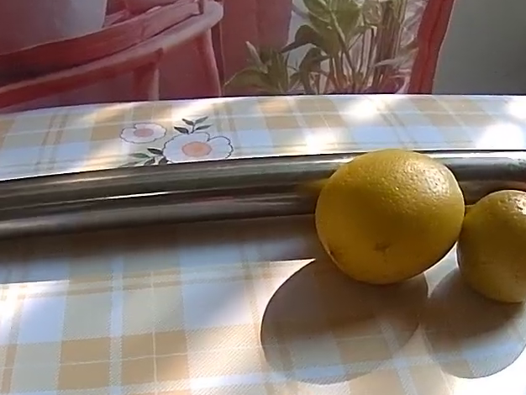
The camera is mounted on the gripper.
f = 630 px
Query: Which half of the photo should I crop off to remove the yellow fruit at column 391, row 213, left or right?
Result: right
Query: If someone accidentally deleted half the image and the yellow fruit at column 391, row 213 vanished, which half went, left or right?
Result: right
